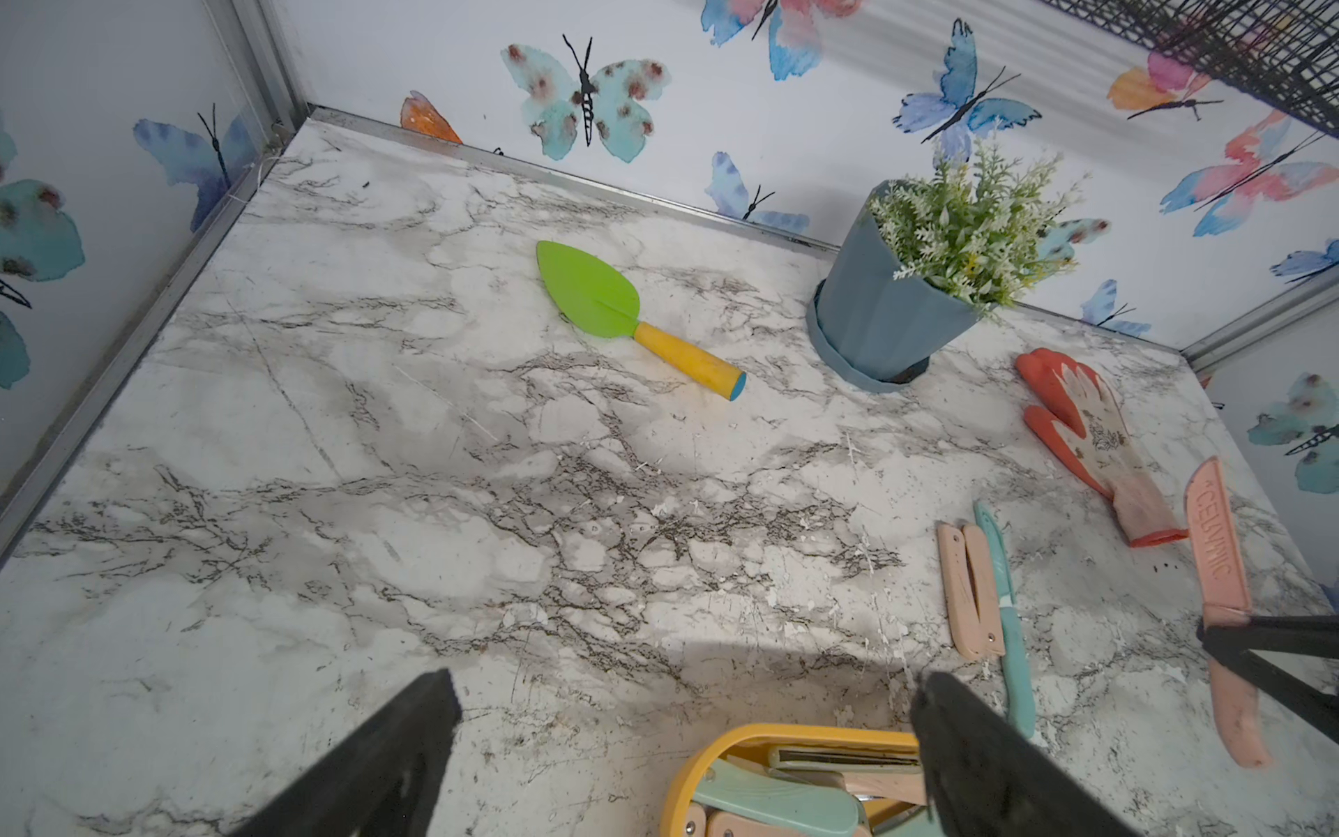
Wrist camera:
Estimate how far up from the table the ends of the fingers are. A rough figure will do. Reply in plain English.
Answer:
I'd estimate 22 cm.
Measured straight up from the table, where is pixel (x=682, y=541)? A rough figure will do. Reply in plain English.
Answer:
Its height is 0 cm.
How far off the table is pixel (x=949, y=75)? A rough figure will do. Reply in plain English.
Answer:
It's 17 cm up.
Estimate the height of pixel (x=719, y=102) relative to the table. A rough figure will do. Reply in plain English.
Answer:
It's 9 cm up.
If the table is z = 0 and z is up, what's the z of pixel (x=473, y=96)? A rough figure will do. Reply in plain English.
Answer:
It's 3 cm up.
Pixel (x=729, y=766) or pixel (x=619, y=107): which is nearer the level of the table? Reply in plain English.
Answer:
It's pixel (x=729, y=766).
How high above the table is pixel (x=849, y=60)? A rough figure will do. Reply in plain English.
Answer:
Its height is 15 cm.
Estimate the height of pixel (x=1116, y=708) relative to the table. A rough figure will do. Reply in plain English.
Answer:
It's 0 cm up.
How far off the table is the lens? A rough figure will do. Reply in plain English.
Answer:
The camera is at 32 cm.
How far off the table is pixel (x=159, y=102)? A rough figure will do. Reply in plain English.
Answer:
Its height is 3 cm.
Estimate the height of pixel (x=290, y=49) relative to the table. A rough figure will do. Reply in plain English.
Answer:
It's 3 cm up.
